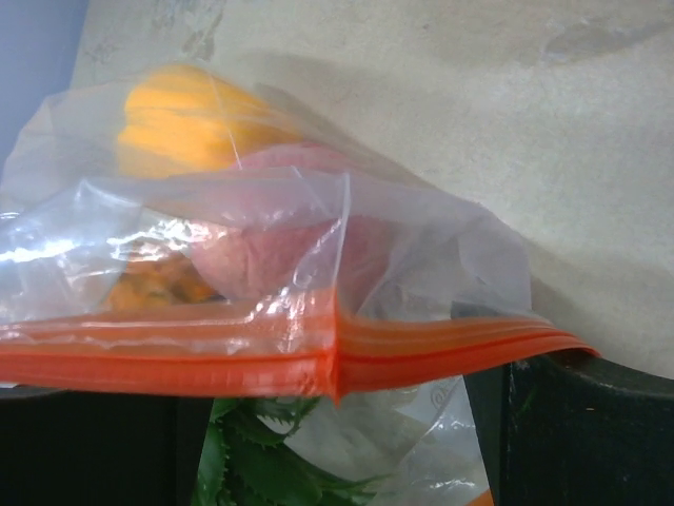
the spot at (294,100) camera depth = 22cm
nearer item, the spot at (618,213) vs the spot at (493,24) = the spot at (618,213)
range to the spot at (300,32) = 22cm
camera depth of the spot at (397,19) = 18cm
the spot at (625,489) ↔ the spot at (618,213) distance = 9cm
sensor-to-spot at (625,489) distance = 6cm
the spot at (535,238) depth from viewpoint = 14cm
